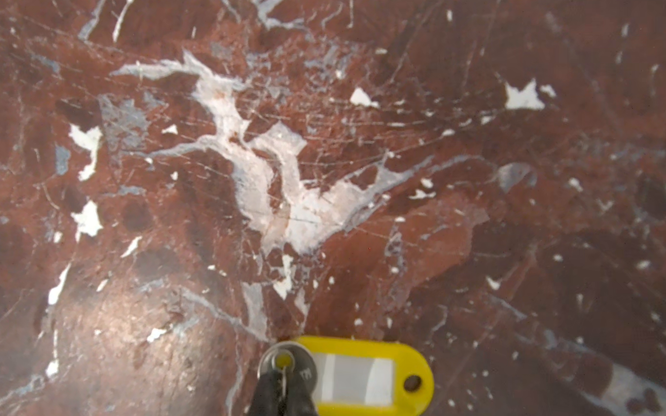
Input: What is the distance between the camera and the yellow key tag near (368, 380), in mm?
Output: ~105 mm
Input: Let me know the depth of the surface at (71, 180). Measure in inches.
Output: ~3.7 in
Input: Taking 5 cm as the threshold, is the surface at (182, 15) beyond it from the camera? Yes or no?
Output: yes
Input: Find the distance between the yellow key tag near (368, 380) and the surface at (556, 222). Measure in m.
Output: ~0.074 m
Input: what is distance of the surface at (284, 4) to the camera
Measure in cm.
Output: ~10.2 cm
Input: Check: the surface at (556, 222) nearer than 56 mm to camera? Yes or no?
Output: no
